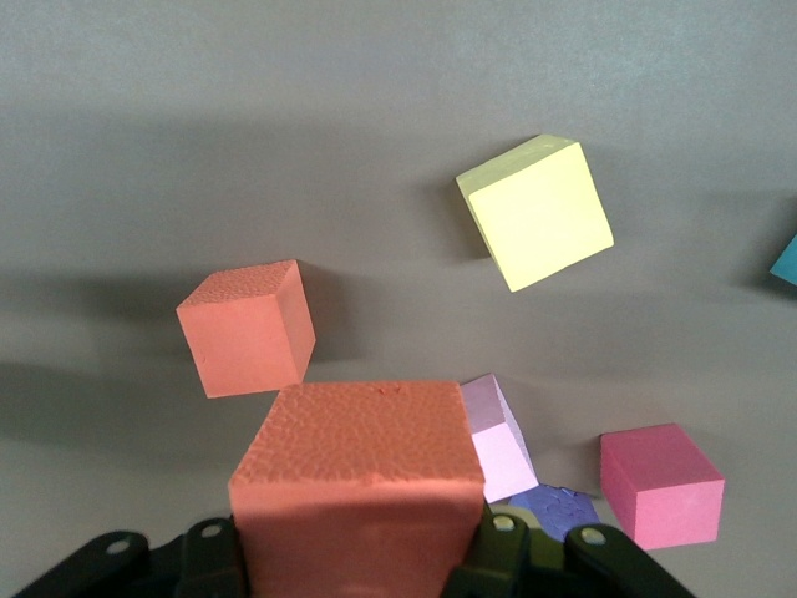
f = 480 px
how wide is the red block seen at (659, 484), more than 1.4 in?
Yes.
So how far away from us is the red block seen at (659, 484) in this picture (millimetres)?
Approx. 325 mm.
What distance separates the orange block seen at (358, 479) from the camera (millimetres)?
Approx. 111 mm.
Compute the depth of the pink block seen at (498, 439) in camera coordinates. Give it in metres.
Approx. 0.306 m.
